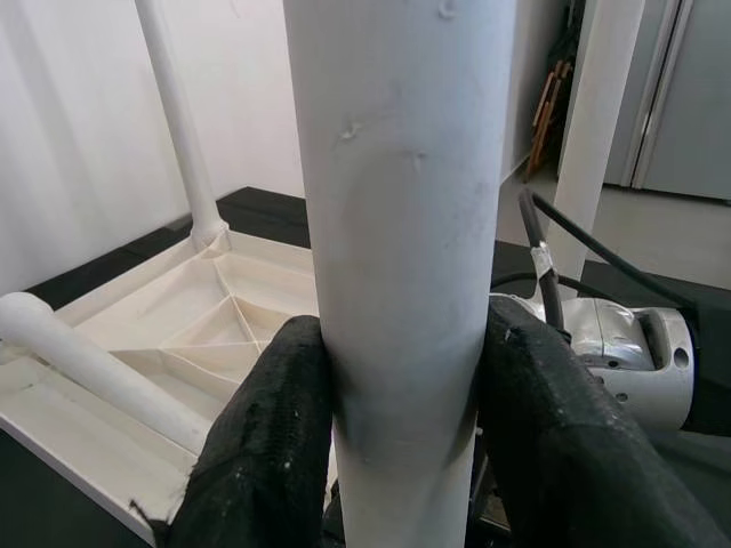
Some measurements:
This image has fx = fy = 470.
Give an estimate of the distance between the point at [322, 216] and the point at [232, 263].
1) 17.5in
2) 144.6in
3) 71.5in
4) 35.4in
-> 1
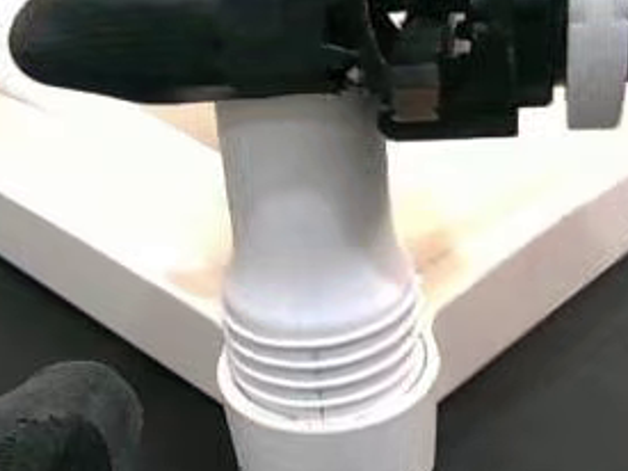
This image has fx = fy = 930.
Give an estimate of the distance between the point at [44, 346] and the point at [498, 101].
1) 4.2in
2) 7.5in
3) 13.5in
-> 2
